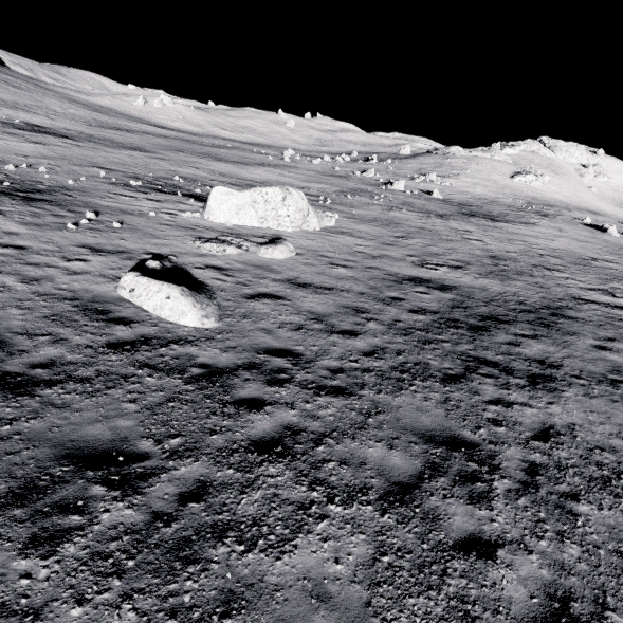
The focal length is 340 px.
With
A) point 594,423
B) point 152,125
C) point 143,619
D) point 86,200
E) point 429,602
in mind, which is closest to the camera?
point 143,619

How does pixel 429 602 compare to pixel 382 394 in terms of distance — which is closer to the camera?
pixel 429 602

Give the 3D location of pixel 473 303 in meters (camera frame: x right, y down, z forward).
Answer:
(6.88, -0.36, 14.26)

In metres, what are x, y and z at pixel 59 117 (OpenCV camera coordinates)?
(-32.04, -24.69, 43.92)

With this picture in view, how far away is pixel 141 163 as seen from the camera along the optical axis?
93.8 feet

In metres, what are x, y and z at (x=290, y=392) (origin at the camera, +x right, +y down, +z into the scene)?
(-0.42, 1.65, 6.84)

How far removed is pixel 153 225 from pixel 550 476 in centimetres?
1584

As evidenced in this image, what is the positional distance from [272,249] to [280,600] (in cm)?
1253

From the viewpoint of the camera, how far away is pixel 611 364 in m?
11.2

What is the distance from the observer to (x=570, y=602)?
13.5 ft

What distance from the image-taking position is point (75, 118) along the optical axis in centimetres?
4639

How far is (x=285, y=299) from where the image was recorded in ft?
35.7

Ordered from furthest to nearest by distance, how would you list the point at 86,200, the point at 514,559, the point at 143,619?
1. the point at 86,200
2. the point at 514,559
3. the point at 143,619

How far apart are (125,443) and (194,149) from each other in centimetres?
4792

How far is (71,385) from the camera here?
6.01m

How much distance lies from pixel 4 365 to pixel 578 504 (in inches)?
404

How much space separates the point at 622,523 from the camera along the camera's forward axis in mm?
5376

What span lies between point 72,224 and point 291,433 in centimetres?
1225

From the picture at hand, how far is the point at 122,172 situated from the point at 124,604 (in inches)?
1041

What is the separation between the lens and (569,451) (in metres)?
6.77

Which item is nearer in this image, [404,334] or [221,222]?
[404,334]

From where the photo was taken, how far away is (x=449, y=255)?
69.7 ft

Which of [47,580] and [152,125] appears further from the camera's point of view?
[152,125]
